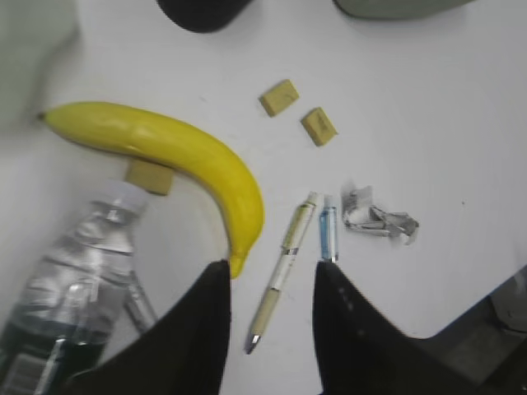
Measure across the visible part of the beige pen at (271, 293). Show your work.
True size: about 14.8 cm
Endpoints: (247, 352), (312, 193)
Apparent size = sqrt((312 - 247)^2 + (352 - 193)^2) = 172 px
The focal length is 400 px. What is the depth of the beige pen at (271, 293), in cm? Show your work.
Distance = focal length * true size / apparent size = 400 * 14.8 / 172 = 34.4 cm
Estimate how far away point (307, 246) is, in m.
0.370
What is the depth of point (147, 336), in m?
0.079
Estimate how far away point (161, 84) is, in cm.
31.6
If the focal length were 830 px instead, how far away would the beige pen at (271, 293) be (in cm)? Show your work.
Distance = focal length * true size / apparent size = 830 * 14.8 / 172 = 71.4 cm
